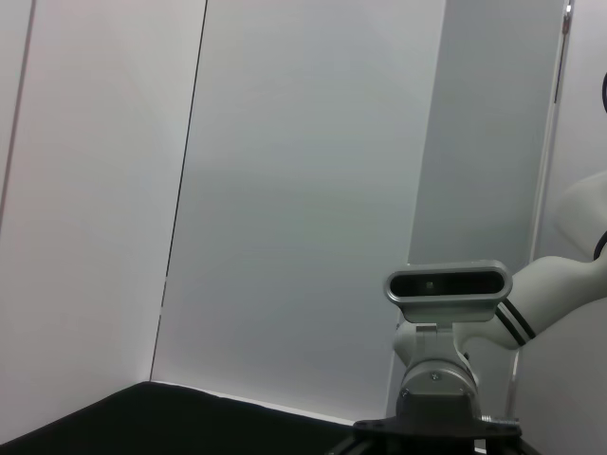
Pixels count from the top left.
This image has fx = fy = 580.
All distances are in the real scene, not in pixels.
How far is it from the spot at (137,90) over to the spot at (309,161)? 0.279 m
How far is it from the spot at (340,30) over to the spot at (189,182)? 0.344 m
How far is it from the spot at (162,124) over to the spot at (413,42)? 0.406 m
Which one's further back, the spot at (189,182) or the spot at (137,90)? The spot at (189,182)
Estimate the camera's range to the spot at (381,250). 0.893 m
